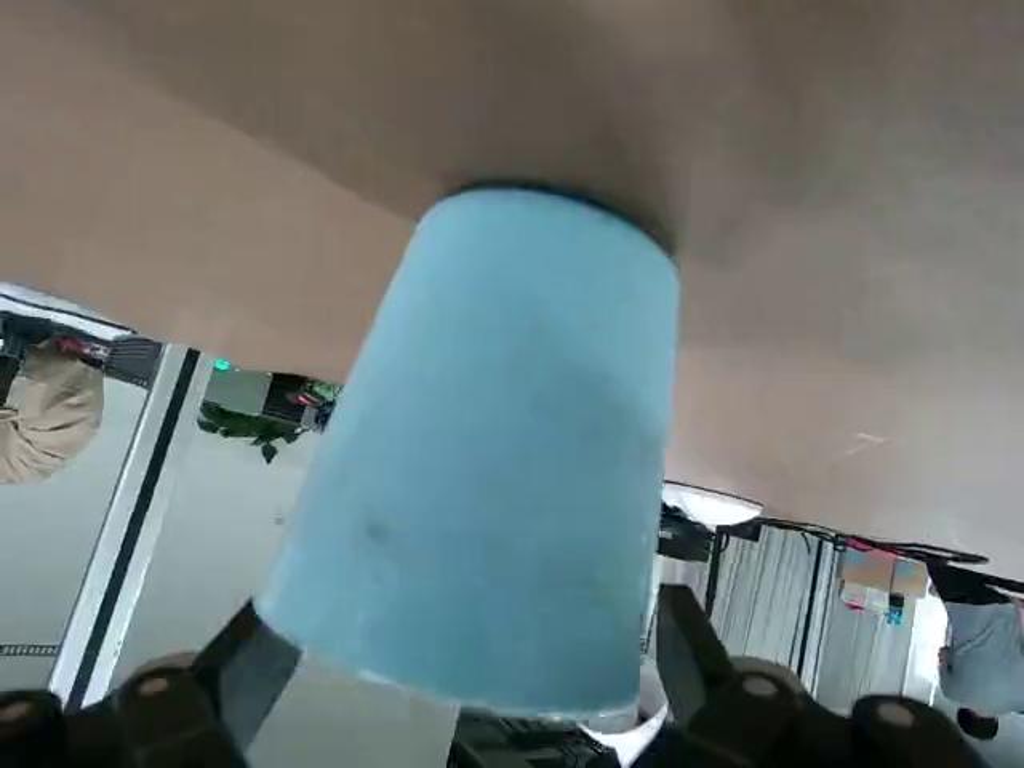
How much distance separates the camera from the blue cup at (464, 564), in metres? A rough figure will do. The camera is 0.09 m from the blue cup at (464, 564).
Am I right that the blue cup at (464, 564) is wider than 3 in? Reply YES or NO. NO
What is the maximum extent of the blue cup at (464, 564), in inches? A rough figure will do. Approximately 3 in.
